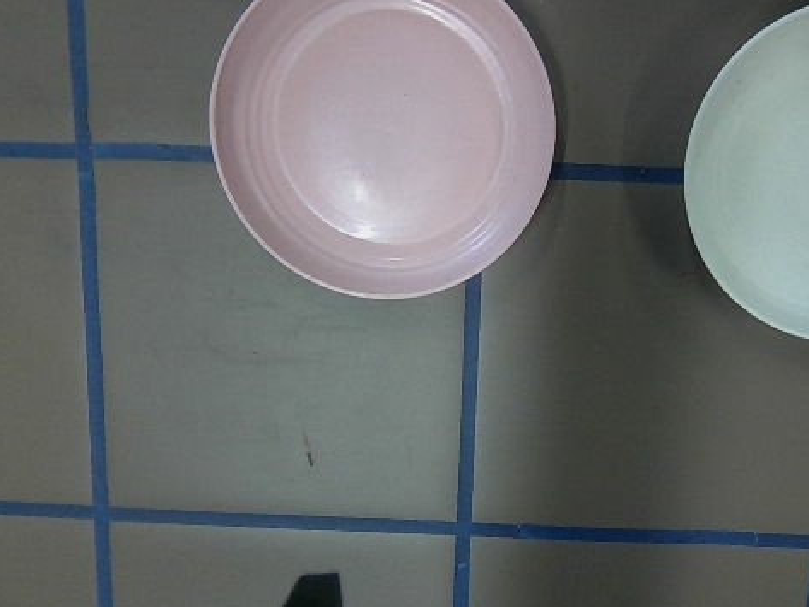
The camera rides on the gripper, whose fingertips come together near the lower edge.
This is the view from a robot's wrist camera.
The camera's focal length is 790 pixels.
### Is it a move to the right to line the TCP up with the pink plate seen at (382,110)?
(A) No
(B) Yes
A

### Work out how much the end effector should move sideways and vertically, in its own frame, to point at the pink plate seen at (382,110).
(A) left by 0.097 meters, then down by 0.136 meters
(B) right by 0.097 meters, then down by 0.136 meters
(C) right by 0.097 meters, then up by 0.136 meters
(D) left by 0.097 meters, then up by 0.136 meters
D

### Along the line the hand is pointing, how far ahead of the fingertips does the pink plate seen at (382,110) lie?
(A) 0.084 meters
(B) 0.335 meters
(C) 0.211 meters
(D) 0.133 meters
B

